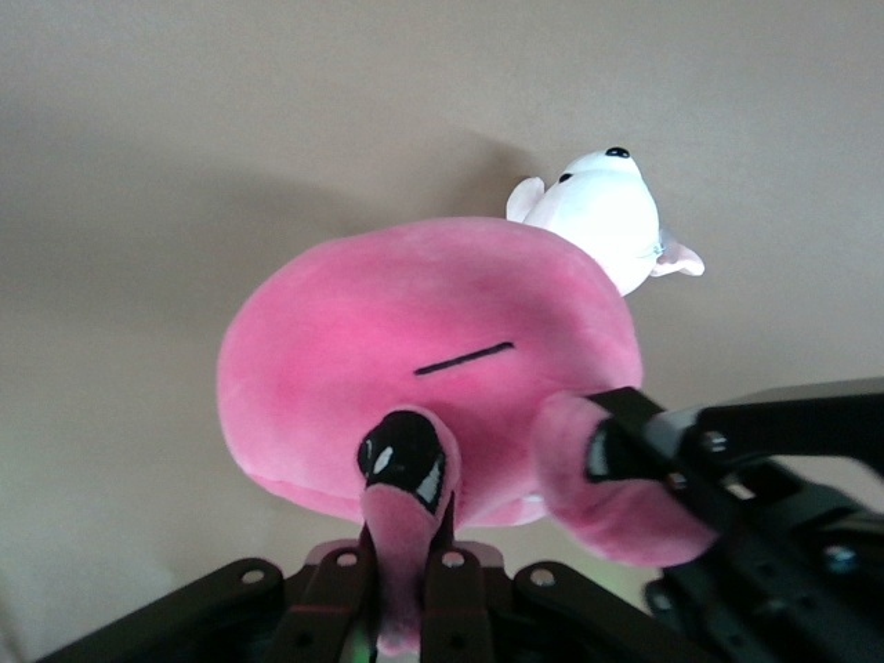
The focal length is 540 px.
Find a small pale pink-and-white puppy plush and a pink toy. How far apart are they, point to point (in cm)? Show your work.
Small pale pink-and-white puppy plush: at (600, 206), depth ≈ 35.4 cm
Pink toy: at (409, 372), depth ≈ 17.7 cm
Offset across the image ≈ 15.0 cm
Depth offset = 35.4 - 17.7 = 17.7 cm
Total distance = √(offset across the image² + depth offset²) = √(15.0² + 17.7²) = 23.2 cm
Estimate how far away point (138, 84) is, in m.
0.43
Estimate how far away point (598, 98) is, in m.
0.48
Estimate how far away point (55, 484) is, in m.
0.55
